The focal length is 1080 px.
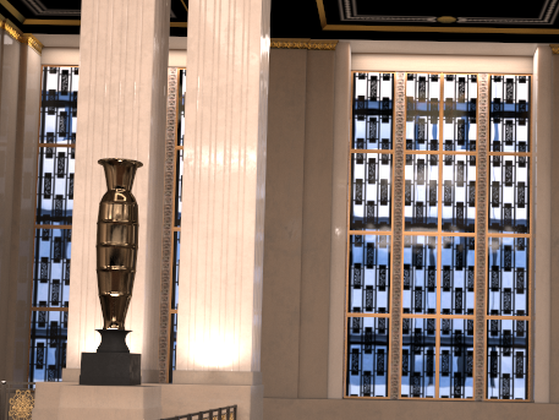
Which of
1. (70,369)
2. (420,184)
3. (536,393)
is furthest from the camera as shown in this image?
(420,184)

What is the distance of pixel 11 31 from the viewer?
57.2ft

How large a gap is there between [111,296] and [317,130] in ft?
28.9

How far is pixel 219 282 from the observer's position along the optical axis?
1017 centimetres

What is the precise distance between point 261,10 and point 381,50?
24.6 ft

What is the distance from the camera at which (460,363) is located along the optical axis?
55.8 ft

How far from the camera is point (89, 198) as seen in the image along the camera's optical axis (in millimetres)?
10413

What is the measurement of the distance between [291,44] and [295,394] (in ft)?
18.1

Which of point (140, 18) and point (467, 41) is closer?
point (140, 18)

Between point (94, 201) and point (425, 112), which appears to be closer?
point (94, 201)

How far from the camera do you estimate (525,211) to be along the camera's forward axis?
56.7 feet

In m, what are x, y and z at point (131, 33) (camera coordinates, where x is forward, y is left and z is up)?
(10.62, 1.39, 1.66)

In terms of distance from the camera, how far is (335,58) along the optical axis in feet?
57.0

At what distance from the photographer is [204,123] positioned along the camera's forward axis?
10414 millimetres

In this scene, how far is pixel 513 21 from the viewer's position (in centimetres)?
1647

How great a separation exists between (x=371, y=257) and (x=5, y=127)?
599 centimetres

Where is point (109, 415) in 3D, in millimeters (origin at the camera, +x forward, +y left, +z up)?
(8469, 1315, -1602)

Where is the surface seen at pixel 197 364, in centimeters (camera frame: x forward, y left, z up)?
(1007, 76, -144)

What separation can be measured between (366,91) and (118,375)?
10129 mm

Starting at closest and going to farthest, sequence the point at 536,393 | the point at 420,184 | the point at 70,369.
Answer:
the point at 70,369
the point at 536,393
the point at 420,184

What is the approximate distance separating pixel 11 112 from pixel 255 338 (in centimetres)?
859

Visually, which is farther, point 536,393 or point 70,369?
point 536,393

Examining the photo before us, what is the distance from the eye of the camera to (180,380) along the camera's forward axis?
10.0m
